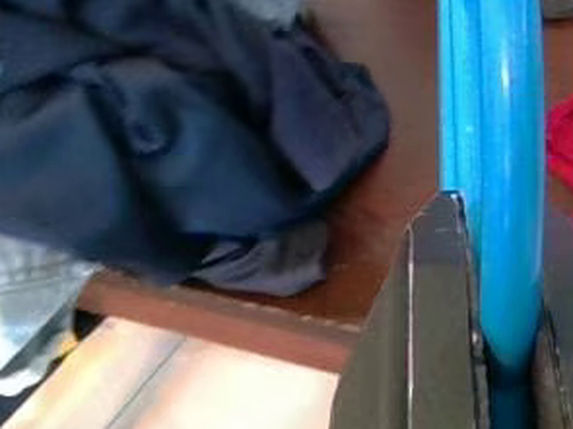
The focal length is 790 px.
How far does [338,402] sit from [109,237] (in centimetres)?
32.5

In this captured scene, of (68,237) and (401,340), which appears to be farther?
(68,237)

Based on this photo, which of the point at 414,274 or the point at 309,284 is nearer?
the point at 414,274

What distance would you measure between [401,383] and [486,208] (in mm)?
18

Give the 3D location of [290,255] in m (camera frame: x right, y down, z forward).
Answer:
(0.003, 0.021, 0.429)

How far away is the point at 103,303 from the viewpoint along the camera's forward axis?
455mm

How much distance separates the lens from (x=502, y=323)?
0.073m

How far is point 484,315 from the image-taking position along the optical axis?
0.074 m

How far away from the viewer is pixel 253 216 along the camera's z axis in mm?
415

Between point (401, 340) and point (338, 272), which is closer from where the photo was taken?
point (401, 340)

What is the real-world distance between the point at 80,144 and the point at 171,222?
0.191 ft

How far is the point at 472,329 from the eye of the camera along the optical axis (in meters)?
0.075

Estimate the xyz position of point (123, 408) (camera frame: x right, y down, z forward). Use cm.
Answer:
(-26.1, 31.4, 139.4)

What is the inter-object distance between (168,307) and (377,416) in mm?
374

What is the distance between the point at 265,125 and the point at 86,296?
138mm

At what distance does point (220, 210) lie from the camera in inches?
15.95

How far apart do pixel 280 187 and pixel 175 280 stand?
0.071 metres

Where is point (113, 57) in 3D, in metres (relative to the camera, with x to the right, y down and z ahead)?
(-0.082, -0.076, 0.385)

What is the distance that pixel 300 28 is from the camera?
48.8 cm

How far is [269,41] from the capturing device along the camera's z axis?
1.284ft

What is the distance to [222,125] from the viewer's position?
0.394 metres
